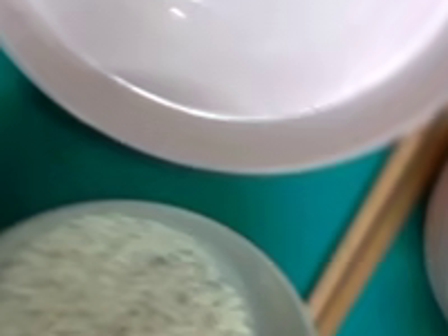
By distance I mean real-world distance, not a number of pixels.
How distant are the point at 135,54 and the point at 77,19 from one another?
20 mm

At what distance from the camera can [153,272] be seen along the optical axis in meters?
0.239

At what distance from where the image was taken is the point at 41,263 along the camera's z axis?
22.8 centimetres

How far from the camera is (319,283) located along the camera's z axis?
25.7cm

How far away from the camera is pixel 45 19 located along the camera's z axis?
220mm

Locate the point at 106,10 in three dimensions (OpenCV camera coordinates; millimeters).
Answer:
(-36, -47, 224)

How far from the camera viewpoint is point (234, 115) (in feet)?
0.768

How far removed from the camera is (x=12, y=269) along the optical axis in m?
0.224

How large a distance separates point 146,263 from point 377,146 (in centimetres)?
8.3

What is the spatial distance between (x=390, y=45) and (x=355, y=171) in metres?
0.043

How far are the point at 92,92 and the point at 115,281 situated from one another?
62mm

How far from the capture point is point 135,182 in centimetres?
24.2

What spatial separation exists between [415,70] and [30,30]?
0.392ft

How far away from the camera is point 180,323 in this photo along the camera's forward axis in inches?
9.59

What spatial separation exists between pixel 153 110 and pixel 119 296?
0.205 ft

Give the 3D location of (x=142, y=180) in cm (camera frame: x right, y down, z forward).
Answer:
(-2.7, 0.4, 24.2)

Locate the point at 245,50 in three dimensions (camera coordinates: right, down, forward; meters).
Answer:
(0.006, -0.036, 0.233)

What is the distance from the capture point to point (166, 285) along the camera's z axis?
24.0 centimetres
